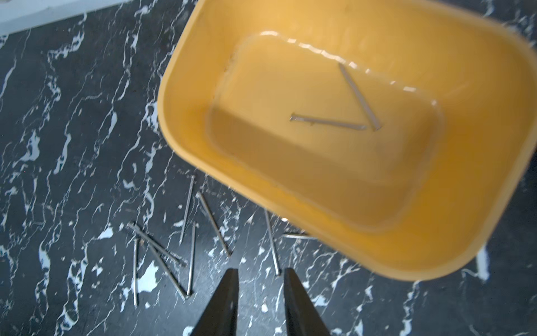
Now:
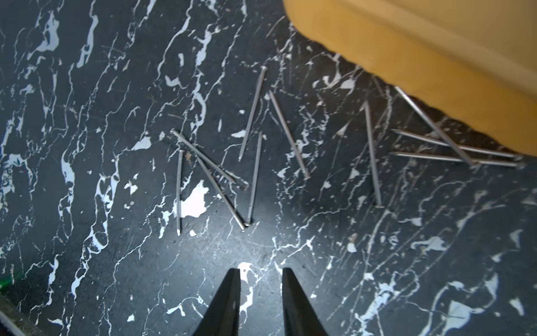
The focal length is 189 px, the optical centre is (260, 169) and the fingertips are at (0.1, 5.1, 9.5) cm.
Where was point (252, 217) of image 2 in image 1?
[191, 289]
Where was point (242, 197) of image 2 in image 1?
[184, 273]
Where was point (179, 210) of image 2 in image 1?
[136, 287]
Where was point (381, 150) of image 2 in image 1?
[277, 232]
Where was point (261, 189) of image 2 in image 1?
[197, 266]
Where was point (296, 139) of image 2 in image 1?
[219, 226]
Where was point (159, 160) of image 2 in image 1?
[119, 246]
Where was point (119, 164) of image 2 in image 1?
[87, 251]
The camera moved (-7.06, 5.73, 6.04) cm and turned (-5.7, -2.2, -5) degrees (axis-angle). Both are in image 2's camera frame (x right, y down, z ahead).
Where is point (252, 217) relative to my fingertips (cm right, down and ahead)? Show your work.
Same point in image 1: (191, 289)
Lens distortion: small
Without the rotation = (191, 289) rotated by (5.7, 2.2, 5) degrees = (194, 257)
Parallax in x = 194 − 252 = -58 px
Pixels from centre = 194 − 260 = -66 px
Depth = (focal length × move right − pixels from centre × move ahead) ÷ parallax = (189 × (-7.06) − (-66) × 6.04) ÷ (-58) = (-1334.34 − (-398.64)) ÷ (-58) = -935.7 ÷ (-58) = 16.1 cm
Right of the camera ≈ -0.7 cm
Down from the camera ≈ 3.8 cm
From the fingertips = (right, down, depth) − fingertips = (-0.7, 3.8, 16.1) − (0.1, 5.1, 9.5) = (-0.8, -1.3, 6.6) cm
Would the fingertips close on that exact spot? no
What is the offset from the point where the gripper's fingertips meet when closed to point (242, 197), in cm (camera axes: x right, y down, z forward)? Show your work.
Same point in image 1: (184, 273)
Lens distortion: small
Without the rotation = (184, 273) rotated by (5.7, 2.2, 5) degrees = (188, 242)
Parallax in x = 188 − 242 = -54 px
Pixels from centre = 188 − 260 = -72 px
Depth = (focal length × move right − pixels from centre × move ahead) ÷ parallax = (189 × (-7.06) − (-72) × 6.04) ÷ (-54) = (-1334.34 − (-434.88)) ÷ (-54) = -899.46 ÷ (-54) = 16.7 cm
Right of the camera ≈ -1.6 cm
Down from the camera ≈ 2.2 cm
From the fingertips = (right, down, depth) − fingertips = (-1.6, 2.2, 16.7) − (0.1, 5.1, 9.5) = (-1.7, -2.9, 7.2) cm
Would the fingertips close on that exact spot? no
